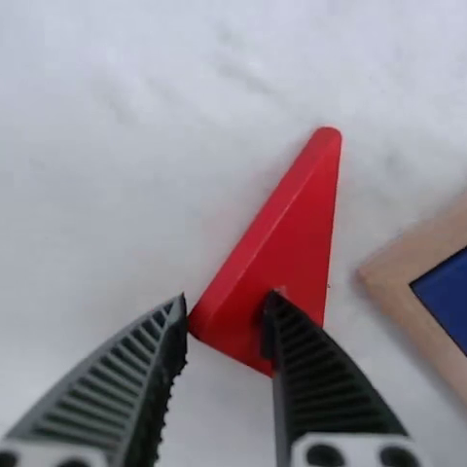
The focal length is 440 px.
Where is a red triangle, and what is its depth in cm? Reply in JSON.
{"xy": [281, 253], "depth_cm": 12.3}
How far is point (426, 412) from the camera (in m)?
0.165
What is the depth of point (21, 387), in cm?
15.5
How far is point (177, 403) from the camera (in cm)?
15.8
